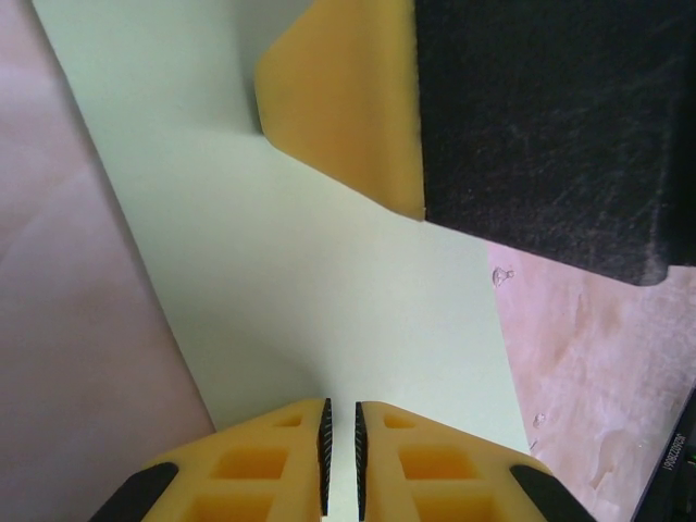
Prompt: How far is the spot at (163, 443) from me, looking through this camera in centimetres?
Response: Roughly 7.6 cm.

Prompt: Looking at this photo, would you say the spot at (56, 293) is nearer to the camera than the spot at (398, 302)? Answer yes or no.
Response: Yes.

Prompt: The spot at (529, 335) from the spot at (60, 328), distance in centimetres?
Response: Roughly 15.4 cm.

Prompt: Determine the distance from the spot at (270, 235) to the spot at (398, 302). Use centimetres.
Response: Roughly 4.3 cm.

